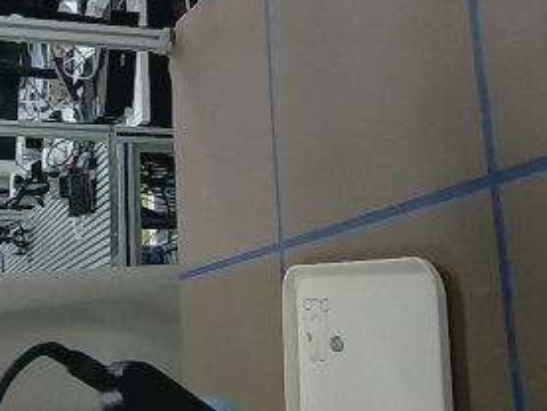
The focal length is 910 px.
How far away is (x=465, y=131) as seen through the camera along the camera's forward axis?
0.73 m

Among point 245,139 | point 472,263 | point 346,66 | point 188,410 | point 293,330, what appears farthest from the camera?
point 245,139

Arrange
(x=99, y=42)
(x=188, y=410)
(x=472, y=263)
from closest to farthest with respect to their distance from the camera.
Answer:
(x=188, y=410) < (x=472, y=263) < (x=99, y=42)

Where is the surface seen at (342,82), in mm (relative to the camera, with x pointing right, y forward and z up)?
(69, 919, 124)

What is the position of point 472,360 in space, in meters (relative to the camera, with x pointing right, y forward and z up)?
(0.151, 0.720, -0.117)

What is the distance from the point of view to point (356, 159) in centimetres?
89.2

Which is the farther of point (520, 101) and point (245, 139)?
point (245, 139)

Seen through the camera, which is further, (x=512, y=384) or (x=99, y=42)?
(x=99, y=42)

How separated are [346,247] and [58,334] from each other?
1.11 m

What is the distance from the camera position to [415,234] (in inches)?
31.27

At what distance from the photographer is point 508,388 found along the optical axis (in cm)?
68.1

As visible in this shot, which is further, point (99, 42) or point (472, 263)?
point (99, 42)

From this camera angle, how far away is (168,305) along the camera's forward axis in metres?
1.96

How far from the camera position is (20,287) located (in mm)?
1846

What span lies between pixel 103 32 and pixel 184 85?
15.6 centimetres

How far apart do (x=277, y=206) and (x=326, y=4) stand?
0.812 feet

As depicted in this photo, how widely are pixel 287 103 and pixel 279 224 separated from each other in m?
0.14

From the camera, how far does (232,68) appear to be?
121.7cm

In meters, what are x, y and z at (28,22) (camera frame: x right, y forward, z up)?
(-0.377, 1.370, 0.281)

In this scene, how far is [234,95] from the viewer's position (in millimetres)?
1208

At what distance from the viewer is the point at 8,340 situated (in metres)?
1.84

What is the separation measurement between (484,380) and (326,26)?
0.41 meters

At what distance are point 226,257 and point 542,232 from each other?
0.64 meters
